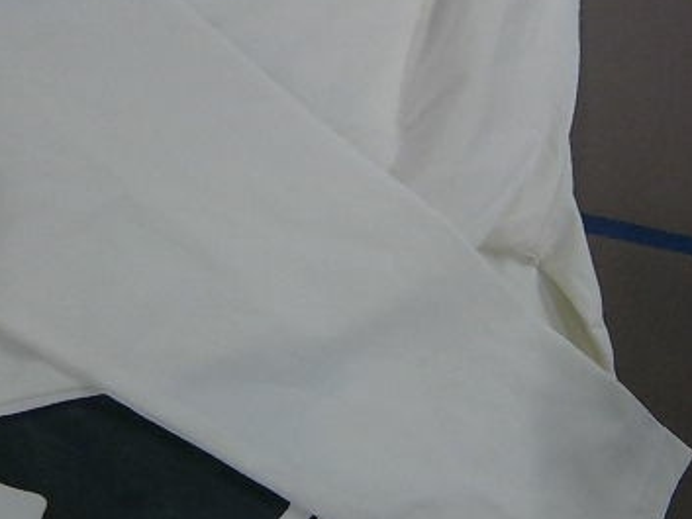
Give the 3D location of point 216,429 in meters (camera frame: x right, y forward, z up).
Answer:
(-0.046, 0.332, -0.061)

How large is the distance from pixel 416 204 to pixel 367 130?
0.124 ft

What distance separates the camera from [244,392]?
339mm

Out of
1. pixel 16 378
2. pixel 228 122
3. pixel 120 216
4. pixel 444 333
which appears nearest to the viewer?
pixel 16 378

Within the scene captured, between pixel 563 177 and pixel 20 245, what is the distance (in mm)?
237

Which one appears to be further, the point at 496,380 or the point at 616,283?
the point at 616,283

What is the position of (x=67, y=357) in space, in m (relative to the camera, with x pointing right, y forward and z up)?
(-0.093, 0.312, -0.033)

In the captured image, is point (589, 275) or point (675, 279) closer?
point (589, 275)

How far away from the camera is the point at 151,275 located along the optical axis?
329mm

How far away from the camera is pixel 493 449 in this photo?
38.5 cm

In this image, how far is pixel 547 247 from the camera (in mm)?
408

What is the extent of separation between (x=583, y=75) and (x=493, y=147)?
93 millimetres

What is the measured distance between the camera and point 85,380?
0.31 meters

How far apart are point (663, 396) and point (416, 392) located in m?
0.14

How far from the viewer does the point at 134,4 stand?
34.3 cm

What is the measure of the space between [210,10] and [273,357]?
0.14 metres

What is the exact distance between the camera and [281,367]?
13.64 inches

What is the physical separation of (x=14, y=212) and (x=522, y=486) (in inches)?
9.07

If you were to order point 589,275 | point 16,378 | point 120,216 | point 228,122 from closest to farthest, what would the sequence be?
point 16,378, point 120,216, point 228,122, point 589,275

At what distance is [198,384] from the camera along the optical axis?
1.086 feet

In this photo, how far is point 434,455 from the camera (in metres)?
0.37

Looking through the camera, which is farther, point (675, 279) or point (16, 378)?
point (675, 279)

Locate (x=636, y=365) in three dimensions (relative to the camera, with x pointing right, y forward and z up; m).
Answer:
(0.139, 0.438, -0.051)
